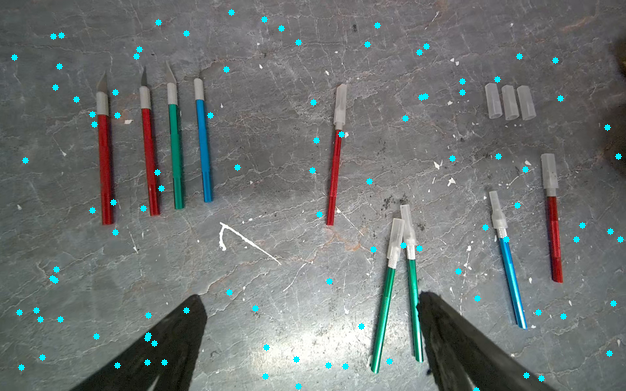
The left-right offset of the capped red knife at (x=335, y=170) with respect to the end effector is 0.024 m to the right.
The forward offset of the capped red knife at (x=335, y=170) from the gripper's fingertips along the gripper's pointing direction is 0.147 m.
